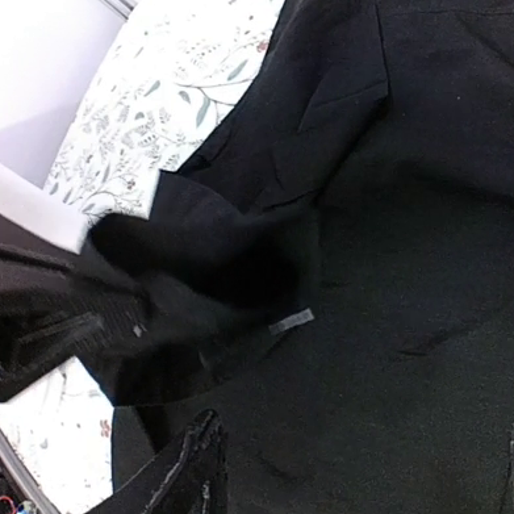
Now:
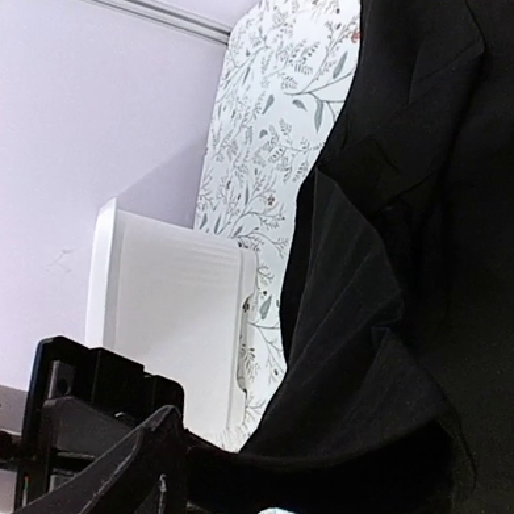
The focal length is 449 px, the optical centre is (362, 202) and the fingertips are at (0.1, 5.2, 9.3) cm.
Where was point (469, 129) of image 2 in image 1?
[355, 161]
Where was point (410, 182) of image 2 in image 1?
[287, 196]
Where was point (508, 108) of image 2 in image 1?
[398, 149]
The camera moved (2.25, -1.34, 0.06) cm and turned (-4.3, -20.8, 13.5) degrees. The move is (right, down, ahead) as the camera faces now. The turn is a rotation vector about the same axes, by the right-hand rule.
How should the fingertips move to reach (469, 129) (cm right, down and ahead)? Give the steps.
In image 1: (355, 161)
Lens distortion: too large to triangulate
Estimated depth ≈ 27.6 cm
Right of the camera ≈ 6.8 cm
Down from the camera ≈ -4.6 cm
From the fingertips = (right, down, depth) − fingertips = (6.8, -4.6, 27.6) − (0.1, 5.2, 9.3) = (6.7, -9.8, 18.3) cm
If I closed now, would that point be between the fingertips? no
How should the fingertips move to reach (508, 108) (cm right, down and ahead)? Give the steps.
In image 1: (398, 149)
Lens distortion: too large to triangulate
Estimated depth ≈ 25.6 cm
Right of the camera ≈ 8.7 cm
Down from the camera ≈ -5.7 cm
From the fingertips = (right, down, depth) − fingertips = (8.7, -5.7, 25.6) − (0.1, 5.2, 9.3) = (8.6, -10.9, 16.3) cm
If I closed now, would that point be between the fingertips? no
